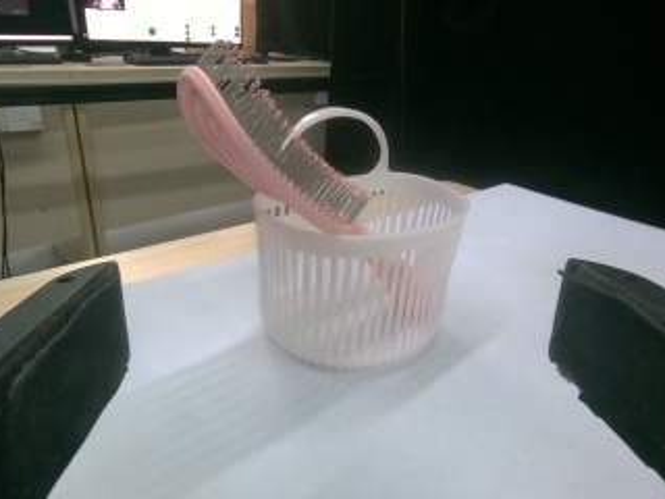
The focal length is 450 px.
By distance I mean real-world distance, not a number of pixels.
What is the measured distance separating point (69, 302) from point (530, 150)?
1362 mm

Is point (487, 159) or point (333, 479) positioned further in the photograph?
point (487, 159)

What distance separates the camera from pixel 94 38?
1.45 meters

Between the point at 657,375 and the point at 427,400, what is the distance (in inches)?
7.92

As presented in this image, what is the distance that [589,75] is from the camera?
43.44 inches

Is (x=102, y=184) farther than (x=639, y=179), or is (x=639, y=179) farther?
(x=102, y=184)

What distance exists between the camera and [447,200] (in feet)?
1.02

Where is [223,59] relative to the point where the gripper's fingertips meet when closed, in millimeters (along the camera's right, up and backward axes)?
(-50, 94, -87)

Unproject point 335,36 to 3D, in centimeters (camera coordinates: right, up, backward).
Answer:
(0.5, 61.8, -131.0)

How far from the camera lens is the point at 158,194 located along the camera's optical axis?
58.70 inches

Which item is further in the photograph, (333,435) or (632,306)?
(333,435)

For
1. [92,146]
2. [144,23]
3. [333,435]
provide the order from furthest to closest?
[144,23] → [92,146] → [333,435]

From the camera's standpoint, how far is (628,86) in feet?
3.37

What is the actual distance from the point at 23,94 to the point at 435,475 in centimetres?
96.6

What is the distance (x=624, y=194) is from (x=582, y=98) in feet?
0.82

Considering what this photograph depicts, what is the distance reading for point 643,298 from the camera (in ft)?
0.26

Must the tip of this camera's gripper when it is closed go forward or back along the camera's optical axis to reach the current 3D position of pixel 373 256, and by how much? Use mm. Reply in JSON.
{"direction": "forward", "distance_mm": 124}

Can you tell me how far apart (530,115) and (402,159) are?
1.583 feet

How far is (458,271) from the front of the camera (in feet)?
1.35

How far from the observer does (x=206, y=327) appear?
11.91 inches

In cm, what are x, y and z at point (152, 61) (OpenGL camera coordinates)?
(-59.1, 61.7, -142.6)

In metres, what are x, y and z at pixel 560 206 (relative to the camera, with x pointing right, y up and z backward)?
(0.283, 0.054, -0.590)

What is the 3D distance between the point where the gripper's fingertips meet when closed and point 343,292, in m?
0.13

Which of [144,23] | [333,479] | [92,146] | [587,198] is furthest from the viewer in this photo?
[144,23]

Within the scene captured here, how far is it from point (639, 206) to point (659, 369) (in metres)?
1.15

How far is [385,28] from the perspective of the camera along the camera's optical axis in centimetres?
138.4

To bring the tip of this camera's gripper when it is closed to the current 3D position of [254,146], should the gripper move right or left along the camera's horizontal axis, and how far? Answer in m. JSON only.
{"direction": "left", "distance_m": 0.034}
